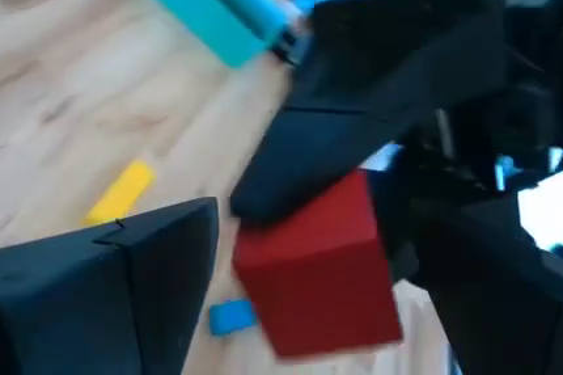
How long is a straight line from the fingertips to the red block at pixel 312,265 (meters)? 0.024
